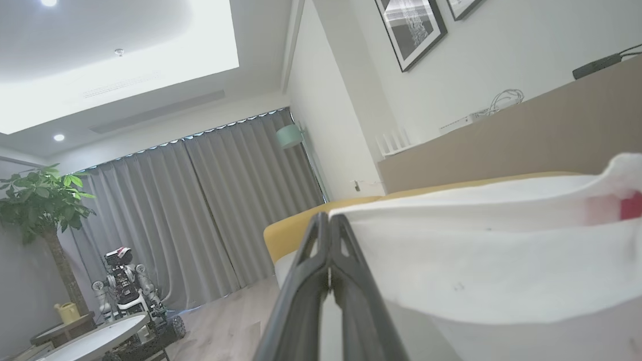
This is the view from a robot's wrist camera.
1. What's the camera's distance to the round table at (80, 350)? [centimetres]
I'd say 153.4cm.
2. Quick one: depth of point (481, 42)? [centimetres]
Point (481, 42) sits about 122.7cm away.
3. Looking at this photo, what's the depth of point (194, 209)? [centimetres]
Maybe 357.3cm.
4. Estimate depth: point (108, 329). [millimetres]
Estimated at 1842mm.
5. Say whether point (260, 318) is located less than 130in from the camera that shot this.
Yes
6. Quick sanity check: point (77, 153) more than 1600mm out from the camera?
Yes
